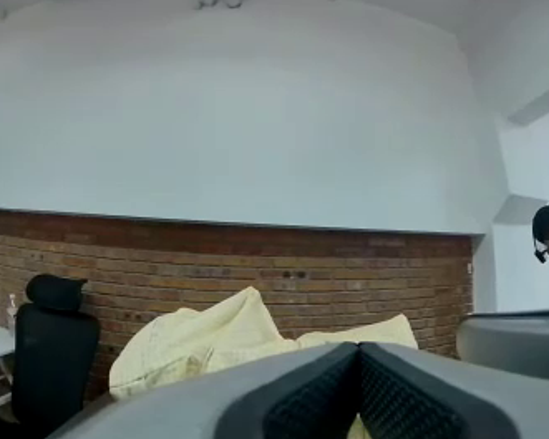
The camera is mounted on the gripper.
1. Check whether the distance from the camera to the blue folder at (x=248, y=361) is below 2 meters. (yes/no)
Not in the image.
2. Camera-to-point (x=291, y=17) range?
Roughly 1.39 meters.
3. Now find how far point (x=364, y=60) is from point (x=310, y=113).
Roughly 0.55 meters.
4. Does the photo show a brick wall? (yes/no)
Yes.
